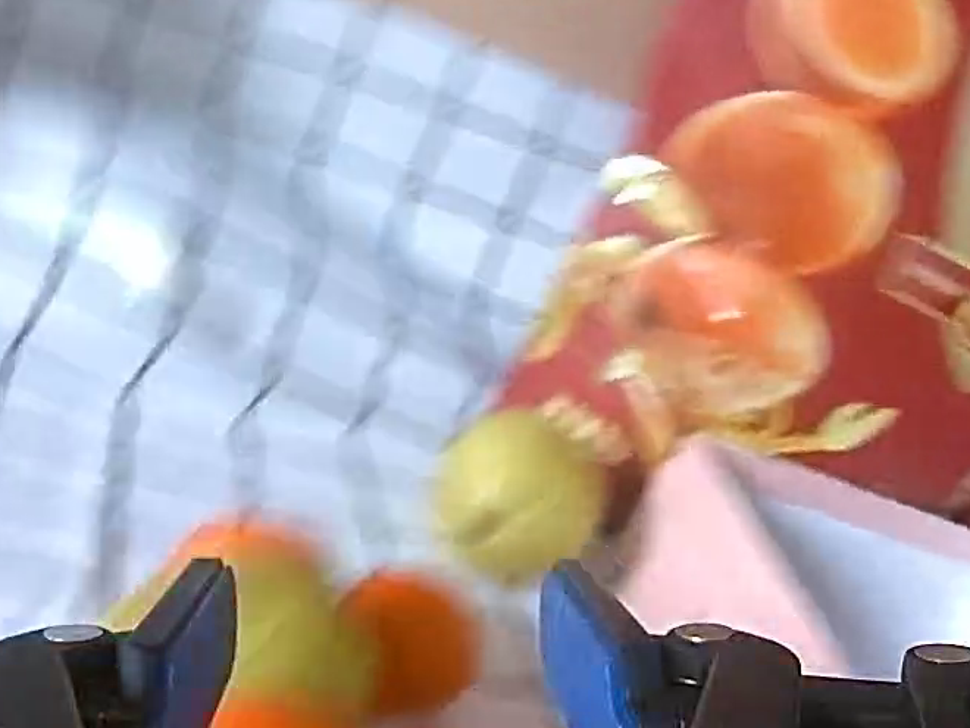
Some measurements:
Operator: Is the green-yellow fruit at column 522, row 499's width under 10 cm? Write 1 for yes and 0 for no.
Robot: 1
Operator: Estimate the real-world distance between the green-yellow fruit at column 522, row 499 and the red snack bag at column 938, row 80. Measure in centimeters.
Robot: About 24 cm.
